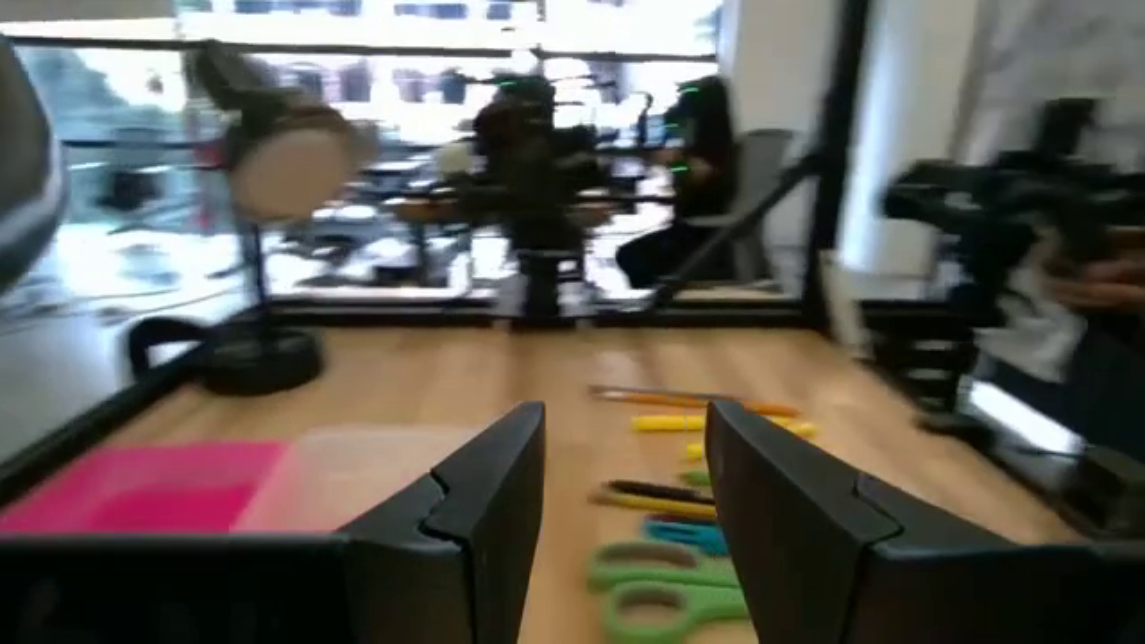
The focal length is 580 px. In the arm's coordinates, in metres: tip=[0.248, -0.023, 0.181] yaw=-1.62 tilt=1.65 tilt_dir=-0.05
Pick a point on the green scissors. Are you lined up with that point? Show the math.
Green scissors: at (650, 573)
Spot straight below the gripper: below the image
Gap right in the image ≈ 0.035 m
Gap up in the image ≈ 0.183 m
Image right, in the arm's axes = (cos(yaw), sin(yaw)) = (cos(-1.62), sin(-1.62)) = (-0.049, -0.999)
Image up, in the arm's axes = (-sin(yaw), cos(yaw)) = (0.999, -0.049)
Move = gap right * image right + gap up * image up = 0.035 * (-0.049, -0.999) + 0.183 * (0.999, -0.049) = (0.181, -0.044) m
New position = tip + move = (0.248, -0.023) + (0.181, -0.044) = (0.429, -0.067) m
Distance to move = sqrt(0.181^2 + (-0.044)^2) = 0.186 m
Lined up (within 0.02 m)? 0.186 >= 0.02, so no
